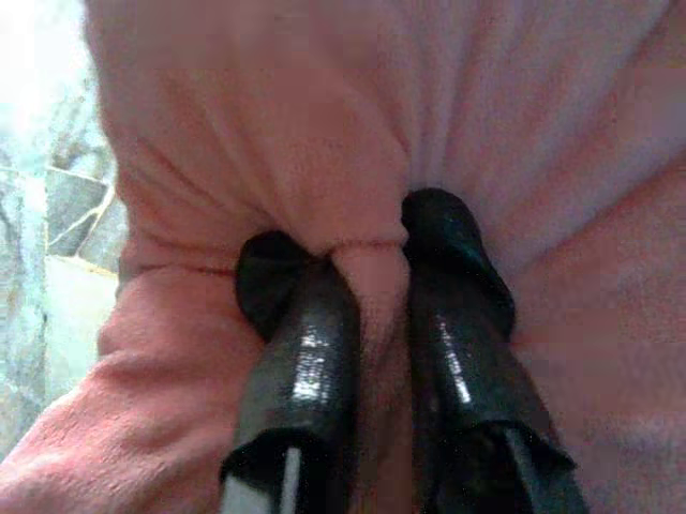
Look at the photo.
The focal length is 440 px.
The picture puts the spot at (124, 410) at a depth of eighty-five millimetres.
The picture puts the spot at (406, 484) at a depth of sixty-eight millimetres.
The picture puts the spot at (569, 275) at a depth of eighty-six millimetres.
